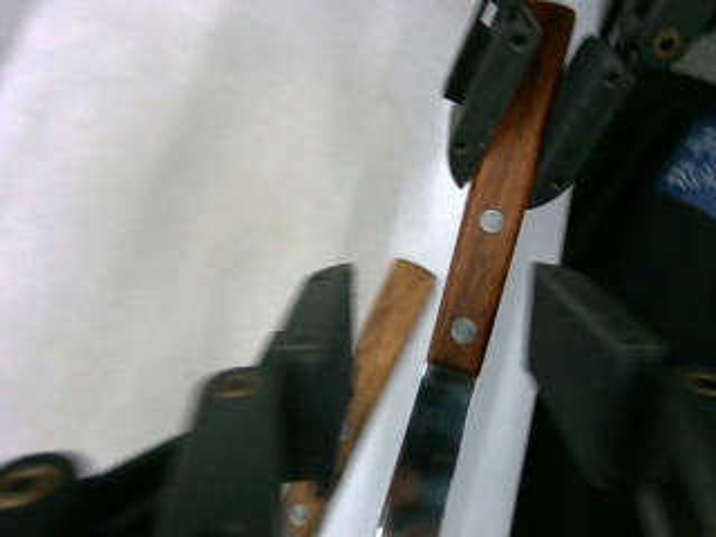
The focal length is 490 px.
Operator: Is the wooden-handled knife at pixel x=484, y=240 nearer to the camera than the surface at x=394, y=193, or the other way round?
Robot: The wooden-handled knife at pixel x=484, y=240, by the look of it.
Operator: Depth difference? the surface at x=354, y=193 vs. the surface at x=321, y=430. In inches, please.
Robot: Around 4.2in deeper.
Operator: Estimate the distance from the camera to the surface at x=363, y=48. In inches, please.
Robot: Maybe 7.8in.
Operator: quick check: the surface at x=222, y=202 or the surface at x=321, y=379 closer to cam?
Robot: Looks like the surface at x=321, y=379.
Operator: Can you tell how far the surface at x=556, y=500 is from the camera in inches?
Robot: Roughly 7.1in.
